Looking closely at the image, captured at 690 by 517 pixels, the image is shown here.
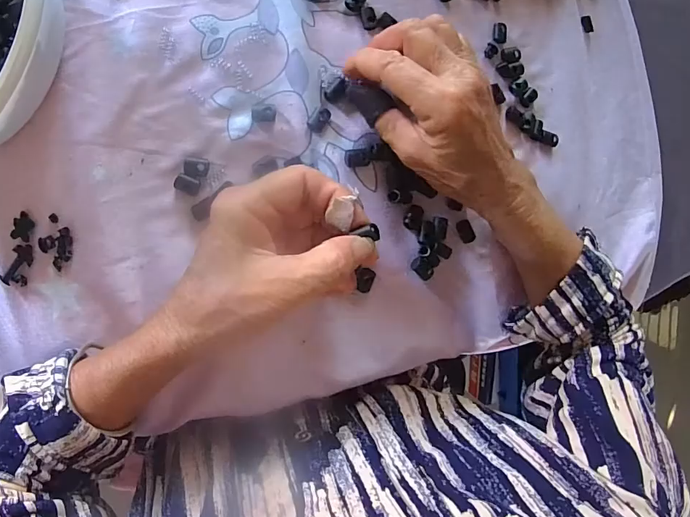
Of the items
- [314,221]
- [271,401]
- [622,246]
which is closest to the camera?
[314,221]

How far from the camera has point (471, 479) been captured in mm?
243

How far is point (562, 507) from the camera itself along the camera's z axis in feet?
0.671

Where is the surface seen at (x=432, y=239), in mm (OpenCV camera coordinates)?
(59, -12, 296)

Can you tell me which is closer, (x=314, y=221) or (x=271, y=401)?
(x=314, y=221)

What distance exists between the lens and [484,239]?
31.2cm

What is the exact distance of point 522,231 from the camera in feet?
0.863

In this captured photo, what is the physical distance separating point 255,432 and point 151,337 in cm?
12.9

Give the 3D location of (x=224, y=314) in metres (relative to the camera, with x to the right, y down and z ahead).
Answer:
(-0.057, 0.027, 0.205)

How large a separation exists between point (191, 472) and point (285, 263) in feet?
0.572

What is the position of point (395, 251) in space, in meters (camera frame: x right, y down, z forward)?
(0.033, -0.004, 0.289)

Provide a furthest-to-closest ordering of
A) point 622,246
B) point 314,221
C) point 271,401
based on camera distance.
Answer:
point 622,246, point 271,401, point 314,221

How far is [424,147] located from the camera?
245 millimetres

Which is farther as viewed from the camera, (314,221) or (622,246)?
(622,246)

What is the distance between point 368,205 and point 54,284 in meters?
0.206

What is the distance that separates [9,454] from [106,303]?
117 mm

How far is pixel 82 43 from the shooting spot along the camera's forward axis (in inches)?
8.28

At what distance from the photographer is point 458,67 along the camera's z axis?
0.733ft

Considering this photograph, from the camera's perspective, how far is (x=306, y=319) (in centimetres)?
28.9

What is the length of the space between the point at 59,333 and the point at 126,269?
0.065 m

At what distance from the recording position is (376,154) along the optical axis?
10.78 inches

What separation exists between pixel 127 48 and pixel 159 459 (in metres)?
0.299
